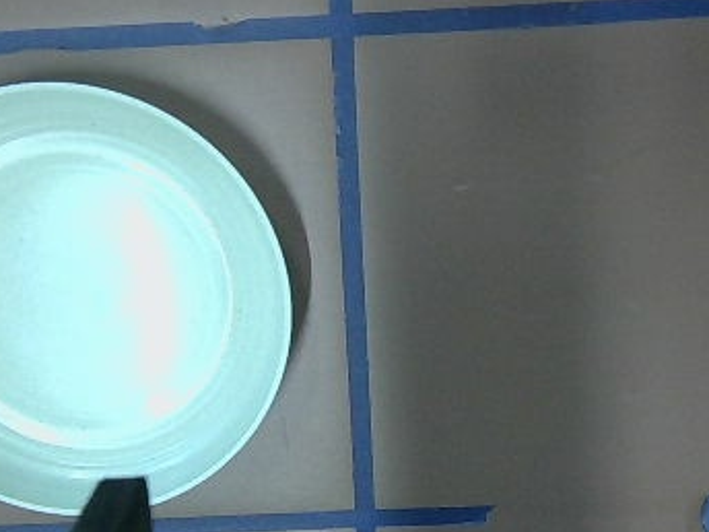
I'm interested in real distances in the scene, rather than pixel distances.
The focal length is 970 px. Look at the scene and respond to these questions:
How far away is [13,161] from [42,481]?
0.151m

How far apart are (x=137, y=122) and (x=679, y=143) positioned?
237 millimetres

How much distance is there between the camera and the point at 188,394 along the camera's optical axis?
45.5 cm

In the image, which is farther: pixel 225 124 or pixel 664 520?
pixel 664 520

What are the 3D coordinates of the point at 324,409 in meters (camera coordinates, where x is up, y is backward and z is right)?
(-0.069, -0.463, -0.014)

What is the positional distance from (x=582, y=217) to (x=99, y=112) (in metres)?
0.218

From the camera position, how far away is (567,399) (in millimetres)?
459

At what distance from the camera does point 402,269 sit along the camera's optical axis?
0.444 meters

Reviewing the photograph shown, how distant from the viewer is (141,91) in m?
0.426

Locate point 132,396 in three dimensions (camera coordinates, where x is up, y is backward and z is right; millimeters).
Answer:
(-62, -457, -105)

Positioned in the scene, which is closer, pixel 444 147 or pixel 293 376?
pixel 444 147

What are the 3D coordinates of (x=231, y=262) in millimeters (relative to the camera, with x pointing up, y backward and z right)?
(1, -435, -55)

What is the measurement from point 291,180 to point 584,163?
13.1 centimetres

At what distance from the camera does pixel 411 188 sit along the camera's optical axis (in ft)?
1.426

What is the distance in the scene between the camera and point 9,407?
1.503 ft

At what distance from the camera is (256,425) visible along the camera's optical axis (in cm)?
44.1

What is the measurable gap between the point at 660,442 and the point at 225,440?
208mm

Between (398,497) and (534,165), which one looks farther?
(398,497)

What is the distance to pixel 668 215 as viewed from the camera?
43.5cm

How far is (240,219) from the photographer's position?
42.6cm

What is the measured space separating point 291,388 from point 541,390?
119 millimetres
